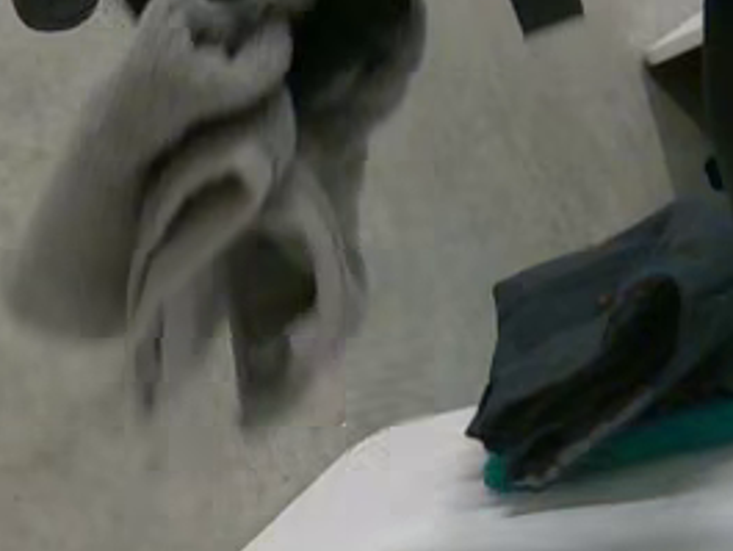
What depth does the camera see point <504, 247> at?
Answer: Maybe 1.32 metres.
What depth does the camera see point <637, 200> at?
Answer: Maybe 1.63 metres.
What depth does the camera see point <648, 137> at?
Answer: Maybe 1.71 metres.
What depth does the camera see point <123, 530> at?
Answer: Maybe 0.79 metres.
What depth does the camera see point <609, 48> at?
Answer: Maybe 1.68 metres.
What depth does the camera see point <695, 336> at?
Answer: Maybe 0.61 metres.
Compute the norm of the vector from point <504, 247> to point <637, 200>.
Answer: Looks like 0.39 metres.
